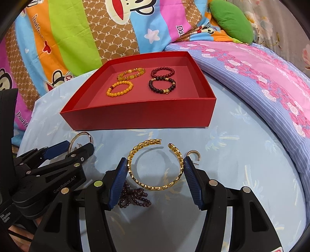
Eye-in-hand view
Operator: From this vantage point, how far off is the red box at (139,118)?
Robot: Approximately 0.16 m
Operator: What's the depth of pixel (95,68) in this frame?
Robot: Approximately 0.36 m
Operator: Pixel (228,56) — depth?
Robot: Approximately 0.26 m
